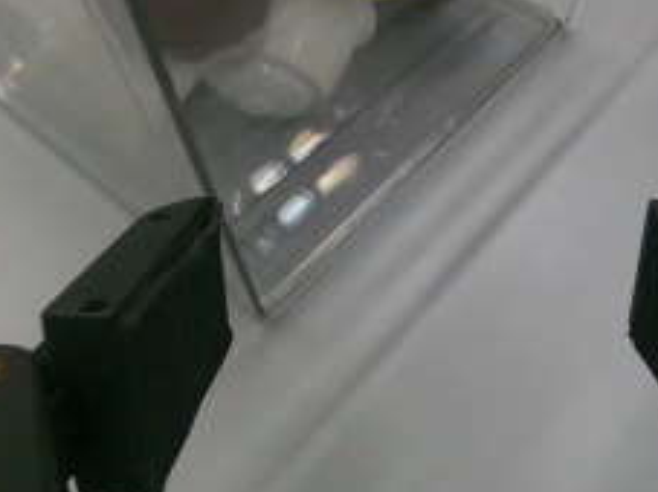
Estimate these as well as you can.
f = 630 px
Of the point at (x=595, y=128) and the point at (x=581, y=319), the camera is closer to the point at (x=581, y=319).
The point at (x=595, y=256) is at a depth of 17 centimetres.
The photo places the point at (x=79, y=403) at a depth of 8 centimetres.
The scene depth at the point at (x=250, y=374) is 16 centimetres.
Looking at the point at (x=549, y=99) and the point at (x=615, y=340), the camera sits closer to the point at (x=615, y=340).
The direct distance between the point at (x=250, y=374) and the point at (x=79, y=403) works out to 8 centimetres.
